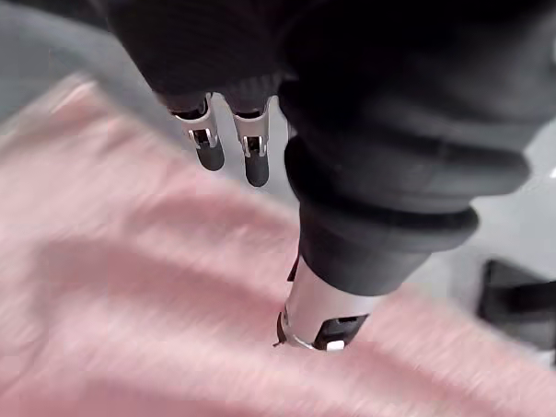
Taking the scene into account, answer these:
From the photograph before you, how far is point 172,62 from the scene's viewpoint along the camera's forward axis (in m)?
0.080

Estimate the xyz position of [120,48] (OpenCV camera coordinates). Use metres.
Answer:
(-0.144, -0.147, 0.270)

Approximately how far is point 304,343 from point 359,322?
25 millimetres

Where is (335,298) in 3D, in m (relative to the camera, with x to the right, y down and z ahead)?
(0.015, 0.024, 0.071)

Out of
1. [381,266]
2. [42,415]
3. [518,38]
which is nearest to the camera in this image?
[518,38]

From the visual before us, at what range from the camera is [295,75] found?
0.058m

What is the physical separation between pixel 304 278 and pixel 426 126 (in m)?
0.047

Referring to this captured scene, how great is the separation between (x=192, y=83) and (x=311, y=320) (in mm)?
78

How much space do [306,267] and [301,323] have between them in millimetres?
23

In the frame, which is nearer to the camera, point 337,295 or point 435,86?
point 435,86

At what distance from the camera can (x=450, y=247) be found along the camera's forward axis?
59 millimetres

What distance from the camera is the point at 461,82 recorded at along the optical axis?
0.044 metres

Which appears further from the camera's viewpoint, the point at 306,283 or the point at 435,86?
the point at 306,283

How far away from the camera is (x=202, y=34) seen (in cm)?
7.1

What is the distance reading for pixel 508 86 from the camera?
0.138 ft

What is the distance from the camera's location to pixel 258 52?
0.068 m

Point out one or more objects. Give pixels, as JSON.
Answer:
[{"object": "towel", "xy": [129, 310]}]

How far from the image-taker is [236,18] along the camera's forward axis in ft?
0.211
